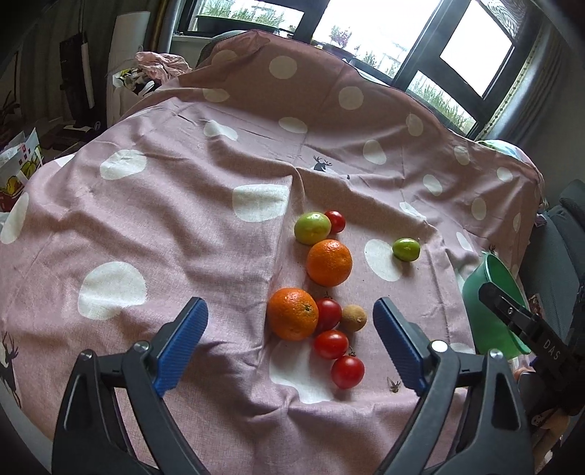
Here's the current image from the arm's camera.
Of the spot at pixel (324,230) and the spot at pixel (252,364), which is a longer way from the camera? Use a full sentence.
Given the spot at pixel (324,230) and the spot at pixel (252,364), the farther one from the lens is the spot at pixel (324,230).
The spot at pixel (304,208) is less than 720 mm from camera, true? Yes or no?
Yes.
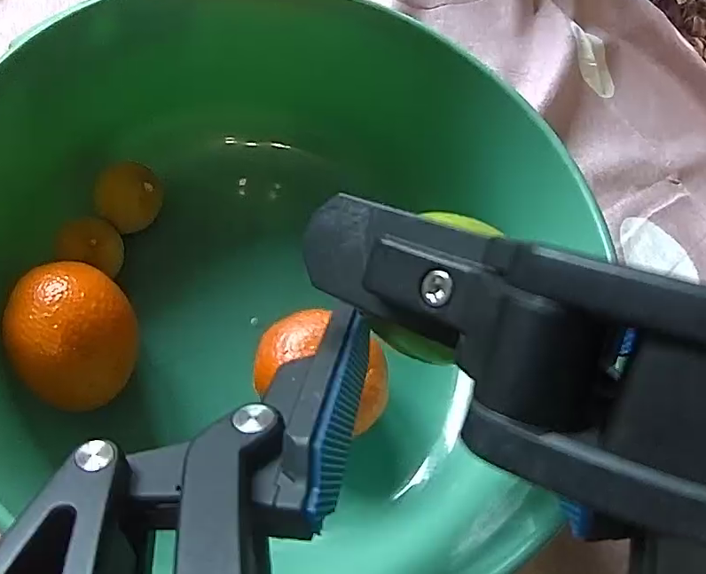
Of the spot at pixel (256,132) and the spot at pixel (454,300), which is a longer way from the camera? Use a full sentence.
Given the spot at pixel (256,132) and the spot at pixel (454,300), the farther one from the lens is the spot at pixel (256,132).
The spot at pixel (695,273) is less than 700 mm from camera, true? Yes or no?
Yes.
